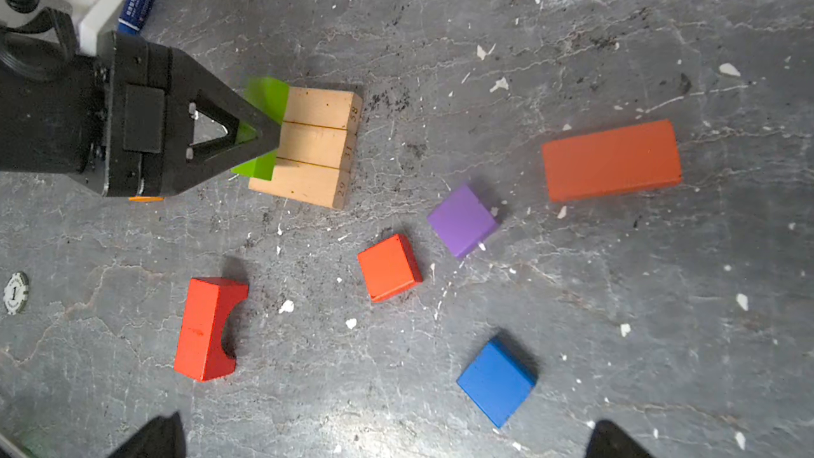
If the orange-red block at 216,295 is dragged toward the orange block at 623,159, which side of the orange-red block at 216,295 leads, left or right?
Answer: Right.
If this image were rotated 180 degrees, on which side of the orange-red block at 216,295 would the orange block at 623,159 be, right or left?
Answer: Left.
